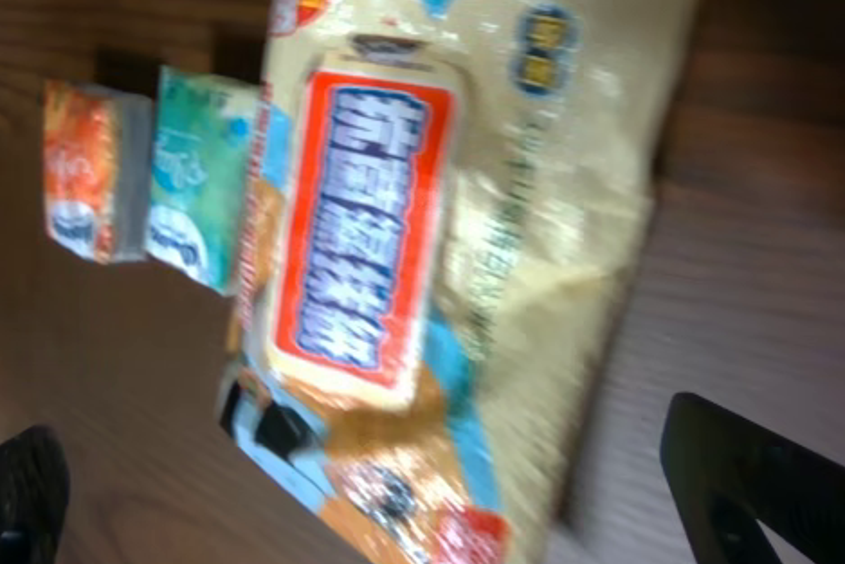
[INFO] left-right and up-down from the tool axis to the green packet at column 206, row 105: left 4.9 cm, up 3.3 cm
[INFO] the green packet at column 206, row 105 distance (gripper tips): 14.2 cm
